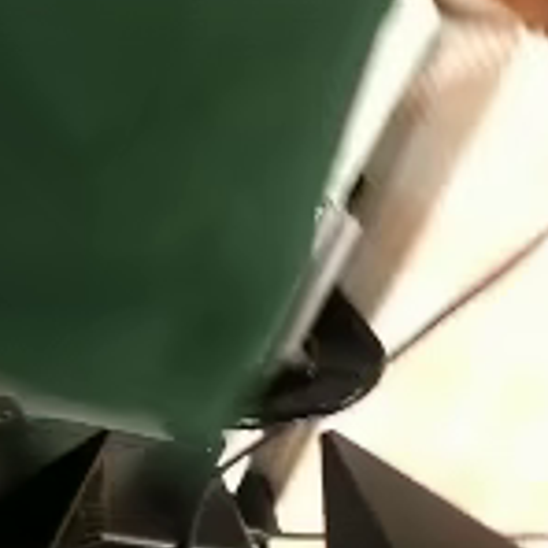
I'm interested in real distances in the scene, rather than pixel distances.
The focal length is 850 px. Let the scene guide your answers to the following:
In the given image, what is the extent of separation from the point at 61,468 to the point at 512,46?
0.360m

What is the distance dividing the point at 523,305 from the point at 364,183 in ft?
0.461

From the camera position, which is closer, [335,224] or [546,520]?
[335,224]

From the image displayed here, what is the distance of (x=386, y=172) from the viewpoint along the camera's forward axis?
45.2 centimetres

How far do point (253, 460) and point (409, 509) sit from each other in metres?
0.353

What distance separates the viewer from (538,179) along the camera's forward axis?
48.6cm

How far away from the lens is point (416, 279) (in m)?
0.484

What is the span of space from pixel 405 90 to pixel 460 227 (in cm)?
8.9

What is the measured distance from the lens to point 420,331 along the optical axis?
0.500 m

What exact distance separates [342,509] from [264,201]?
24.7 centimetres

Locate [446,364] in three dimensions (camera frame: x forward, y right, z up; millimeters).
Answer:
(518, 103, -55)

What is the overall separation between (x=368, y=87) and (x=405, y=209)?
0.248 ft

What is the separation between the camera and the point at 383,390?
508mm

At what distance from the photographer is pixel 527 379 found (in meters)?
0.548

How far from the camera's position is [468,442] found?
1.811 ft

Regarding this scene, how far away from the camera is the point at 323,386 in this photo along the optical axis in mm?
463

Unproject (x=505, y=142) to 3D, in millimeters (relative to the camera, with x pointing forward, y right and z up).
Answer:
(467, 123, 70)

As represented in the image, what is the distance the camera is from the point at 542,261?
20.16 inches

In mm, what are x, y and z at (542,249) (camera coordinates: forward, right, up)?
(508, 156, 14)
